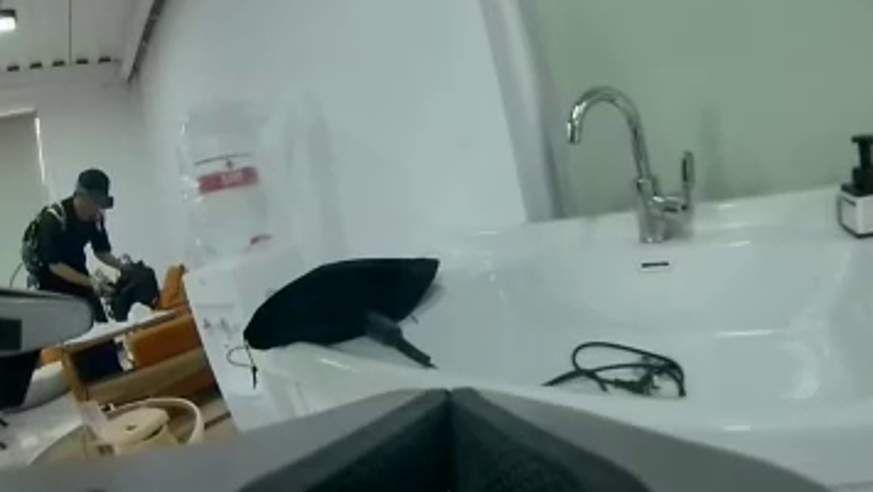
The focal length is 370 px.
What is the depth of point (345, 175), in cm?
113.7
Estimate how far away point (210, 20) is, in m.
1.686
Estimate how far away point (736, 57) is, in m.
0.580
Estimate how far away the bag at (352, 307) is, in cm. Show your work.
Real size ≈ 21.3 cm
Endpoints: (260, 303), (410, 311)
Size in pixels = √((410 − 260)² + (311 − 303)²) = 150 px
Depth = focal length × real size ÷ size in pixels = 370 × 21.3 ÷ 150 = 52.5 cm
